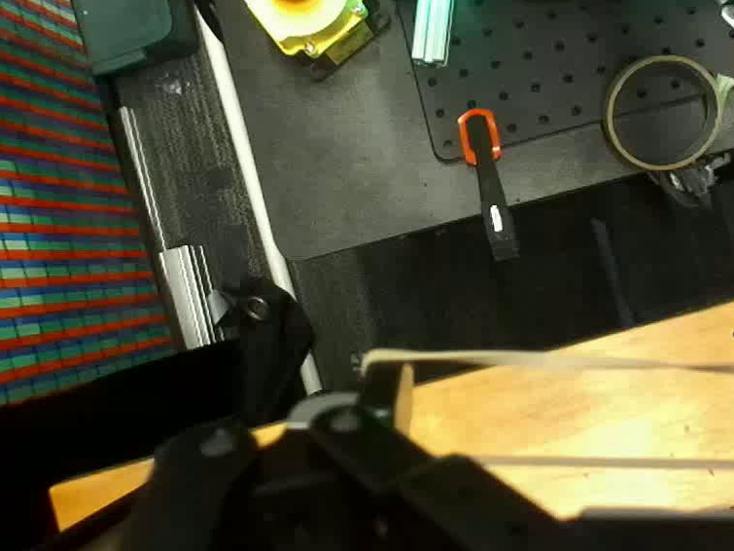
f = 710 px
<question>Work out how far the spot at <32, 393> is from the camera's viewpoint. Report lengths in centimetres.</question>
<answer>102.2 centimetres</answer>
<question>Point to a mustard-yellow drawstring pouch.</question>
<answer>I don't see a mustard-yellow drawstring pouch.</answer>
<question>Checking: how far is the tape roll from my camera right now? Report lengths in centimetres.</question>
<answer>49.7 centimetres</answer>
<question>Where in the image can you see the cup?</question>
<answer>I can't spot any cup.</answer>
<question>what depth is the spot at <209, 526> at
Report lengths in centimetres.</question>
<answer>9.6 centimetres</answer>
